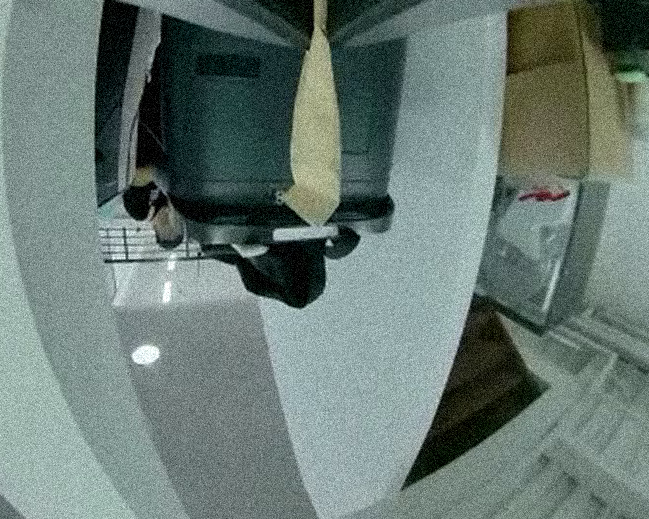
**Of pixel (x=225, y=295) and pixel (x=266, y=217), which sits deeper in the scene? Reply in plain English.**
Pixel (x=225, y=295) lies farther out.

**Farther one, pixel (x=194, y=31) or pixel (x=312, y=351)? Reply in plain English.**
pixel (x=312, y=351)

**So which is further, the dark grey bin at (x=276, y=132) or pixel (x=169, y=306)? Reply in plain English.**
Pixel (x=169, y=306).

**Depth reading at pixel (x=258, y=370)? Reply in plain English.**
About 5491mm.

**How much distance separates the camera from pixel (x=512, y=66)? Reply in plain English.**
Roughly 563mm.

